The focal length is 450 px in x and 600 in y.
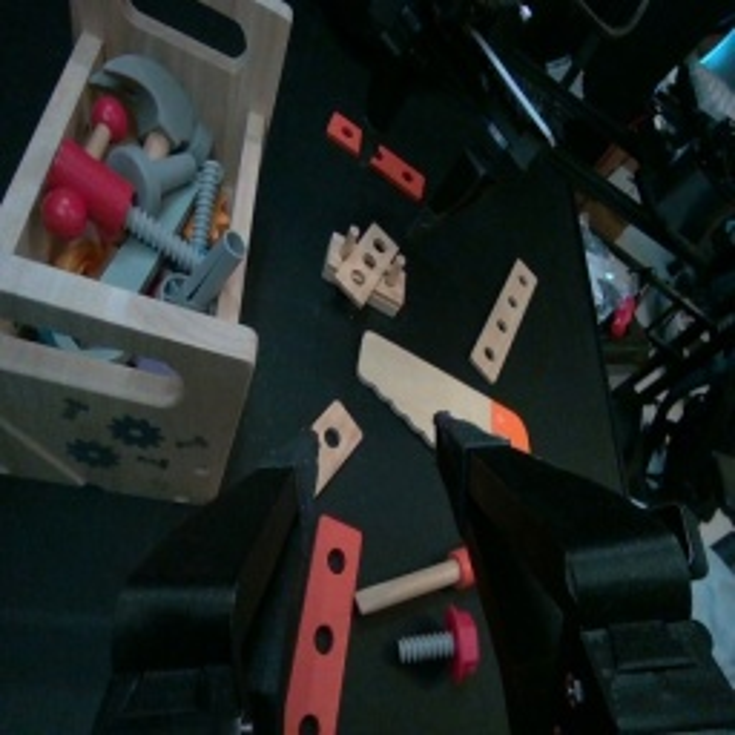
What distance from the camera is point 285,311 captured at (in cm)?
34.1

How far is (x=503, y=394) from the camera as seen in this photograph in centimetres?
40.7

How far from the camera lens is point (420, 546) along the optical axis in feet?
1.027

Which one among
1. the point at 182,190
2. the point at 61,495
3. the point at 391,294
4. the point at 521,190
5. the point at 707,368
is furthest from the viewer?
the point at 707,368

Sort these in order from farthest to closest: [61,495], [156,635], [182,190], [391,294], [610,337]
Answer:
[610,337]
[391,294]
[182,190]
[61,495]
[156,635]

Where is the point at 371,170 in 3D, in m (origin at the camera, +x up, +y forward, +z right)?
(0.150, 0.449, 0.003)

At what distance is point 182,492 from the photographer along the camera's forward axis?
0.248 metres

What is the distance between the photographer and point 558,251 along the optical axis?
542mm

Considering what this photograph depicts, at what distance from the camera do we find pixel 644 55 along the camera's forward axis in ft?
2.221

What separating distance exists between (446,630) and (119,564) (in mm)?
199

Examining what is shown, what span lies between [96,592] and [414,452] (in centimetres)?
21.1

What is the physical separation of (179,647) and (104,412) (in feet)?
0.485

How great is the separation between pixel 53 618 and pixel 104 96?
0.725ft

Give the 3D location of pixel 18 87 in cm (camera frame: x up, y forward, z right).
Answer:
(15.1, 31.6, -24.8)

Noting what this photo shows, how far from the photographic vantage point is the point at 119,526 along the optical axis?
240 mm

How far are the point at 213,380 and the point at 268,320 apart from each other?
159 mm

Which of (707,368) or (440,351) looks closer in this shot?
(440,351)

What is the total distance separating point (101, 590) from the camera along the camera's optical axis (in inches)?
8.93

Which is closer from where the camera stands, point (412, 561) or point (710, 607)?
point (412, 561)

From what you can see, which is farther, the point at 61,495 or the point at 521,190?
the point at 521,190

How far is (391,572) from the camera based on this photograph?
0.973ft

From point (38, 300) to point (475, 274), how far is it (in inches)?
15.03

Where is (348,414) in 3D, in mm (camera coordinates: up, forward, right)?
(-24, 324, -14)
